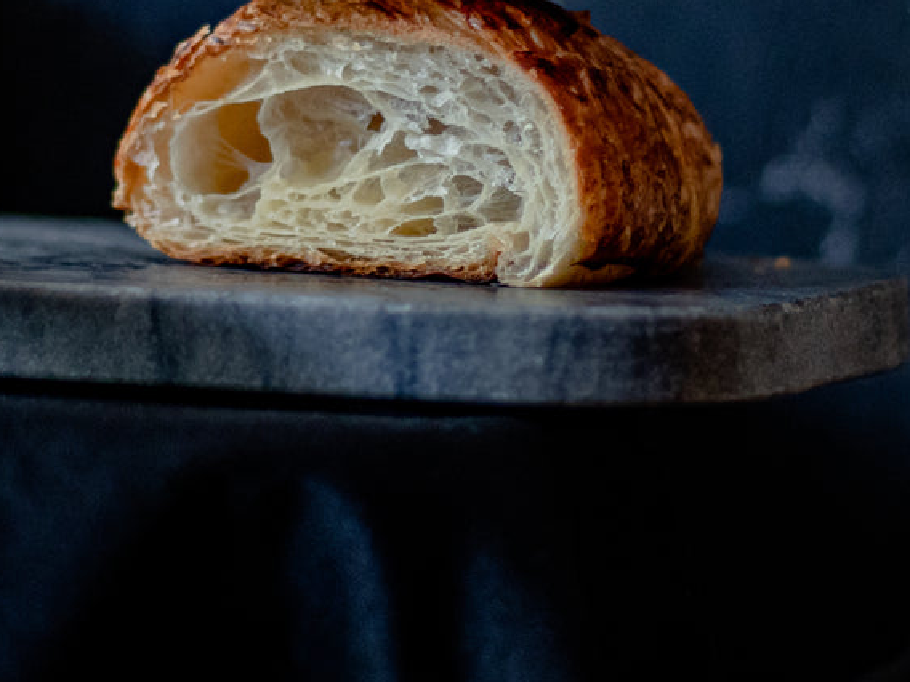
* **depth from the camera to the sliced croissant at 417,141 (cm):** 39.3
